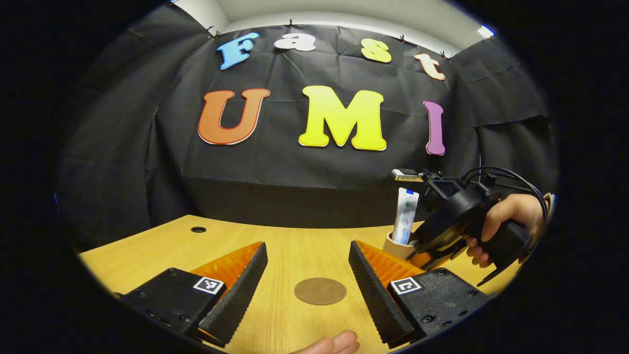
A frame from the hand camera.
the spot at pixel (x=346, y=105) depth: 61.2 centimeters
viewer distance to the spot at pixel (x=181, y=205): 51.4 centimeters
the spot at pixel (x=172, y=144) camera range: 47.3 centimeters
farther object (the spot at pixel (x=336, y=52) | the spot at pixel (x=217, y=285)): the spot at pixel (x=336, y=52)
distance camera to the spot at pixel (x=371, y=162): 61.7 centimeters
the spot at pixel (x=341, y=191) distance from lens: 60.6 centimeters
